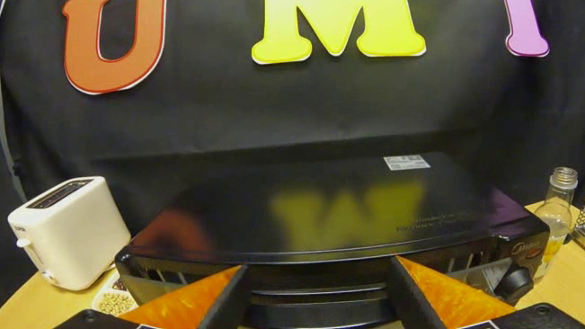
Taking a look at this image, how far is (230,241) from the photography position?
19.1cm

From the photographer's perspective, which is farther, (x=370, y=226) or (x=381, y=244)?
(x=370, y=226)

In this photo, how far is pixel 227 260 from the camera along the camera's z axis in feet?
0.55

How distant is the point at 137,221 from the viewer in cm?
55.4

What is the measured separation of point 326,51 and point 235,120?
0.716 feet

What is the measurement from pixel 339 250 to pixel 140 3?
2.026ft

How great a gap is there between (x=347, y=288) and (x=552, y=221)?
0.887 ft

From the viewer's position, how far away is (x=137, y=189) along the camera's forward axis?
53.6 cm

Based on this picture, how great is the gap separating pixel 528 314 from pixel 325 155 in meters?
0.47

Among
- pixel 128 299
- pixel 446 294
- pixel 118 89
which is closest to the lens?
pixel 446 294

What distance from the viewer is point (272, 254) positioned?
170 millimetres

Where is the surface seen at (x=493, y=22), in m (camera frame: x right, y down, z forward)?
(0.429, -0.344, 0.433)

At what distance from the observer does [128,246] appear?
0.18 metres

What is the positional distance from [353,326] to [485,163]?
1.803 feet

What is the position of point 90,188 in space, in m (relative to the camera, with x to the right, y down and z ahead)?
(-0.352, 0.052, 0.406)

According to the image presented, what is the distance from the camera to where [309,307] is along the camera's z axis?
169 millimetres

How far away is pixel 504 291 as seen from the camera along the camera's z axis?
0.15m

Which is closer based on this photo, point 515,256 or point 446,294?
point 446,294

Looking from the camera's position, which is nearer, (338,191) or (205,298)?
(205,298)

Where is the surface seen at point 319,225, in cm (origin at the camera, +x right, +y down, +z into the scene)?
(1.9, 5.0, 20.1)

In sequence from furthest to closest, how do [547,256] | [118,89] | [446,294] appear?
[118,89] > [547,256] > [446,294]

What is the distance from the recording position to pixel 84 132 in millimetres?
503

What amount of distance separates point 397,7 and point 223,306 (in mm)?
587
